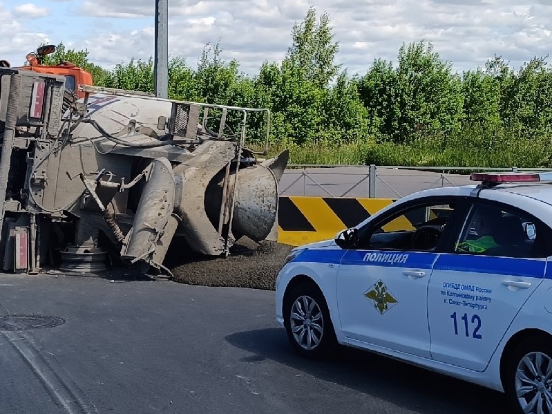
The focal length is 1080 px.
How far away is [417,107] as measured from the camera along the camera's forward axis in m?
50.6

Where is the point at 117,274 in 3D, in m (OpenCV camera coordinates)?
(-1.80, 0.76, 12.35)

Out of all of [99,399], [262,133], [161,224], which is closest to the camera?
[99,399]

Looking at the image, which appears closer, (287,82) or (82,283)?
(82,283)

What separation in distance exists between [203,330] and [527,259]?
11.6 ft

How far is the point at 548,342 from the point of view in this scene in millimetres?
5910

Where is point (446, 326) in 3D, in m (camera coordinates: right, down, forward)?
(1.03, 0.72, 6.61)

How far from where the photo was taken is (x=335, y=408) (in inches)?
255

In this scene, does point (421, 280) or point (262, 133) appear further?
point (262, 133)

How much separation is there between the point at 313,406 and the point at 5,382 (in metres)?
2.04

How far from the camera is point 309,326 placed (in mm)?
7870

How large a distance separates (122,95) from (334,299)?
6.83 meters

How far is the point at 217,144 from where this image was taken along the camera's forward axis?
1247cm

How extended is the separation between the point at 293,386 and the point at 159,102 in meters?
7.41

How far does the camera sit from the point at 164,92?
16081mm

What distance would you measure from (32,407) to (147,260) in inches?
204

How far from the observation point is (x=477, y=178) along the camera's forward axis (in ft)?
22.9

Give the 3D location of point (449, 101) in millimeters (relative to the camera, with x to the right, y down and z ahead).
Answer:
(8129, -4966, 50574)

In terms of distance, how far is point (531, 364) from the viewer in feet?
19.7

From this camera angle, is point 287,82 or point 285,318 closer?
point 285,318

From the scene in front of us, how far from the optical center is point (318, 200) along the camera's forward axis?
1375 cm

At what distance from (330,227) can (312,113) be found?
3540 cm

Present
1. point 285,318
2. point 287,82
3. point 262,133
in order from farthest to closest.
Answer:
point 287,82, point 262,133, point 285,318
